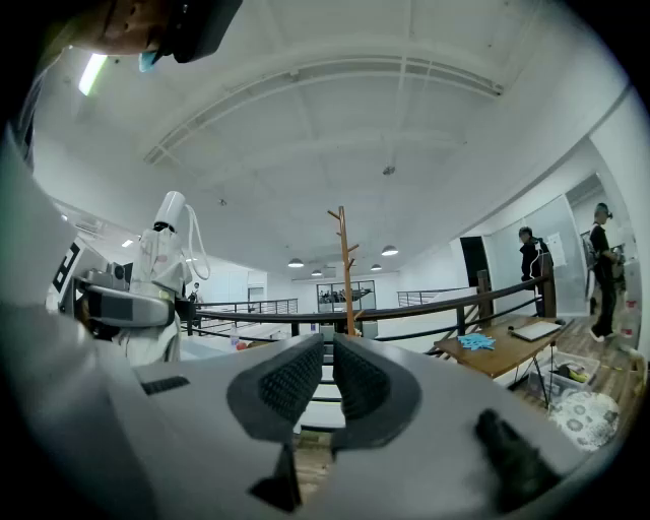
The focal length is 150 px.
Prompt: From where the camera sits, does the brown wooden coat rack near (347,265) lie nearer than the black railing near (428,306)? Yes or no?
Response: yes

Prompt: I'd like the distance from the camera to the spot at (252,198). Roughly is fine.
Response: 3.5 m

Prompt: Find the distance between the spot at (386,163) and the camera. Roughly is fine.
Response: 2.7 m

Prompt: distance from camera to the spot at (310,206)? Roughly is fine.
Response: 4.0 m

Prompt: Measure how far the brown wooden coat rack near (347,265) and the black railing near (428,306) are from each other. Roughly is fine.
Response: 0.9 m

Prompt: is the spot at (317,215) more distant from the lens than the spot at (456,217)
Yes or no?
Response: yes

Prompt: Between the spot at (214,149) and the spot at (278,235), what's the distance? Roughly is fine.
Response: 3.4 m

